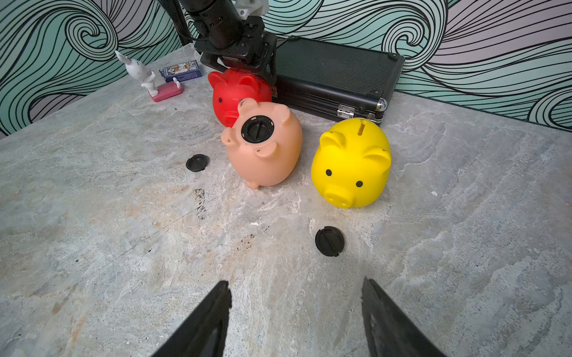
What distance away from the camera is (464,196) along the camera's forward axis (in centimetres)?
30.5

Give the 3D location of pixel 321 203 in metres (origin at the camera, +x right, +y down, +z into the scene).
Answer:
(0.047, 0.038, 0.301)

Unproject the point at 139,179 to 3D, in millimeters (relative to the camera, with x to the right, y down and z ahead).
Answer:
(-253, 6, 336)

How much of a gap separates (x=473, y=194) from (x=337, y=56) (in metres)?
0.36

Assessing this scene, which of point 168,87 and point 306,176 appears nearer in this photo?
point 306,176

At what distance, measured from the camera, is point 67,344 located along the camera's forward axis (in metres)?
0.21

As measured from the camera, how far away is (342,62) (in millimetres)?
434

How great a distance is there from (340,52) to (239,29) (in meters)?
0.27

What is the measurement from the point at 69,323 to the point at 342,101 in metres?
0.46

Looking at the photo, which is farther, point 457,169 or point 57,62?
point 57,62

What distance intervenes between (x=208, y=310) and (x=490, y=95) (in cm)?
61.8

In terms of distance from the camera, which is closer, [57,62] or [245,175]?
[245,175]

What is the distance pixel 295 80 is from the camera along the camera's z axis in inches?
15.59

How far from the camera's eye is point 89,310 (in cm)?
22.5

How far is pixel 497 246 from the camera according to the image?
26.1 cm

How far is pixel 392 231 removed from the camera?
0.27m

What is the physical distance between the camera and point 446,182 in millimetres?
321
